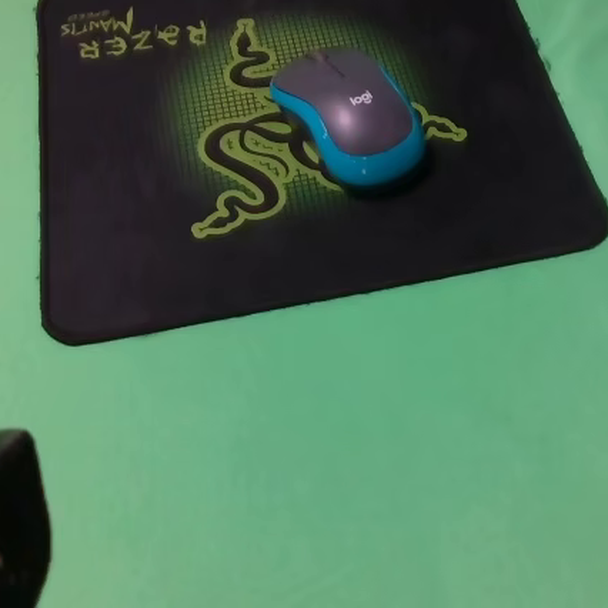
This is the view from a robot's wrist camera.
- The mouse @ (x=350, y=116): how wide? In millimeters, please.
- Roughly 51 millimeters.
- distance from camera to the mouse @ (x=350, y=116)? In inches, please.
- Roughly 16.4 inches.
